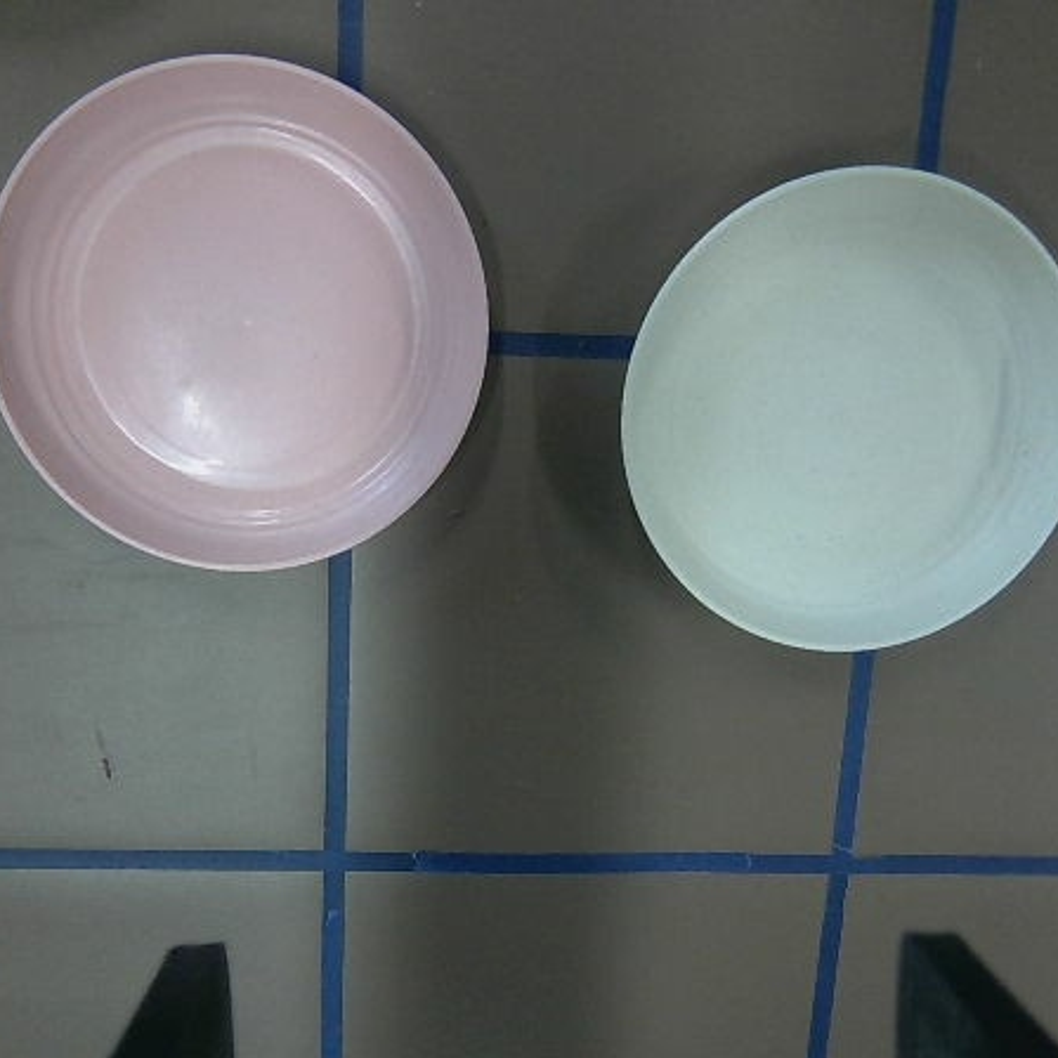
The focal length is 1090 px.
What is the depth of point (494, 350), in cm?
47.1
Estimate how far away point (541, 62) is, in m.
0.448
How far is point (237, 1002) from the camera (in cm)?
52.9
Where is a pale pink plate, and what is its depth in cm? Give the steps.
Pixel: (234, 315)
Edges: (232, 55), (232, 570)
Apparent span = 570 − 55 = 515 px
Actual span ≈ 20.6 cm
Depth = focal length × actual span / apparent span = 1090 × 20.6 / 515 = 43.6 cm
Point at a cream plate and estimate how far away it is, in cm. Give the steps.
Pixel: (860, 407)
Edges: (857, 166), (857, 650)
Apparent span = 650 − 166 = 484 px
Actual span ≈ 20.4 cm
Depth = focal length × actual span / apparent span = 1090 × 20.4 / 484 = 45.9 cm
